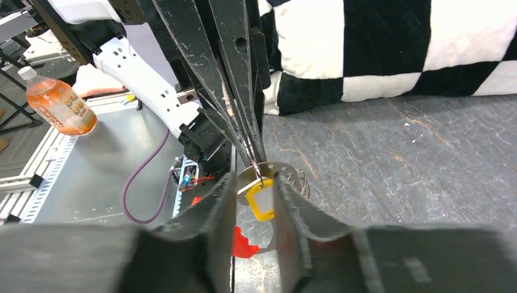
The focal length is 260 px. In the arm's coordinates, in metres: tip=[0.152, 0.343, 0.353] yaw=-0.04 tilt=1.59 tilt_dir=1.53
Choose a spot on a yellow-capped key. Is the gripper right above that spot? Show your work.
Yellow-capped key: pixel (259, 195)
Going straight down, the gripper lands at: (259, 194)
Error right in the picture ~ 0.000 m
Error up in the picture ~ -0.001 m
Picture right, in the arm's axes = (cos(yaw), sin(yaw)) = (cos(-0.04), sin(-0.04)) = (0.999, -0.040)
Picture up, in the arm's axes = (-sin(yaw), cos(yaw)) = (0.040, 0.999)
Move = error right * picture right + error up * picture up = 0.000 * (0.999, -0.040) + (-0.001) * (0.040, 0.999) = (0.000, -0.001) m
Goal = tip + move = (0.152, 0.343) + (0.000, -0.001) = (0.152, 0.342) m
Distance to move = sqrt(0.000**2 + (-0.001)**2) = 0.001 m
Lined up (within 0.02 m)? 0.001 < 0.02, so yes
